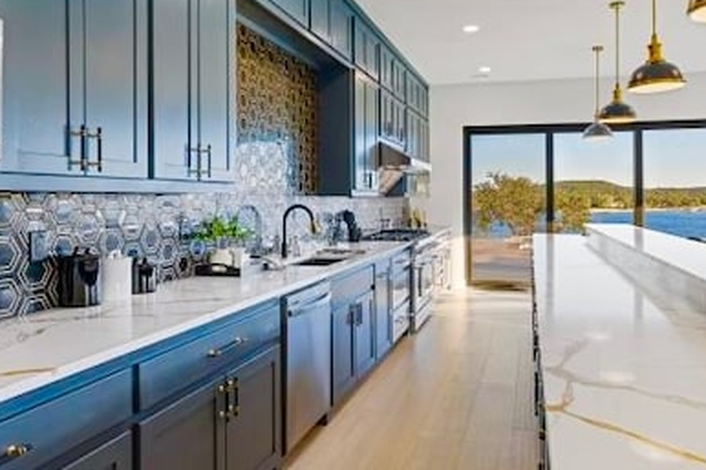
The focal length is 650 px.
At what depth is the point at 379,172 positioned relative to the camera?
6049mm

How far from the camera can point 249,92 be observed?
405 cm

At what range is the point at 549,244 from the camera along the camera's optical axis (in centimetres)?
524

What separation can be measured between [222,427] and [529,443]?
1726 mm

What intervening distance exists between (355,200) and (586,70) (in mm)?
3333

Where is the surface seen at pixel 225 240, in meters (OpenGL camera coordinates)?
(-0.68, -0.03, -3.57)

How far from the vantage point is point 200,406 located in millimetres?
2195

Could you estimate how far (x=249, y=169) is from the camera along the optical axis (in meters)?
4.06

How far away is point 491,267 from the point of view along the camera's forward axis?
8.59 meters

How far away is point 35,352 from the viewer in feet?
5.62

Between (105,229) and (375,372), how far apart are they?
2.59 metres

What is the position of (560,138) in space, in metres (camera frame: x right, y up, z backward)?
(2.66, 1.24, -8.25)

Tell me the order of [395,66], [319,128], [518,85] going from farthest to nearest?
[518,85], [395,66], [319,128]

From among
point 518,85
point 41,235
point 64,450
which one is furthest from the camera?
point 518,85

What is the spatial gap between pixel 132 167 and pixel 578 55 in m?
5.68

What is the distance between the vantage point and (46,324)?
209 cm

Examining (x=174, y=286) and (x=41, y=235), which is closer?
(x=41, y=235)

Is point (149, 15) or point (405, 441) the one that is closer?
point (149, 15)

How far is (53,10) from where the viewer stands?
2.00 meters

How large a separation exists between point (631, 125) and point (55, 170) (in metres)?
7.38

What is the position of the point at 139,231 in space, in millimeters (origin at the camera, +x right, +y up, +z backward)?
(-940, 15, -2956)

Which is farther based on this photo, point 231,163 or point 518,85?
point 518,85

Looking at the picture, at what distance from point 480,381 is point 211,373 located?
265 cm
